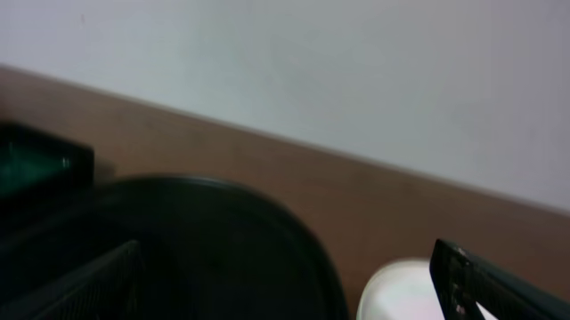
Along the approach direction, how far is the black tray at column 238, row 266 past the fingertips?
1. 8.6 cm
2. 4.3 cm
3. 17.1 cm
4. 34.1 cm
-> 3.
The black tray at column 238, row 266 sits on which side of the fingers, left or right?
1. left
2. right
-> 1.
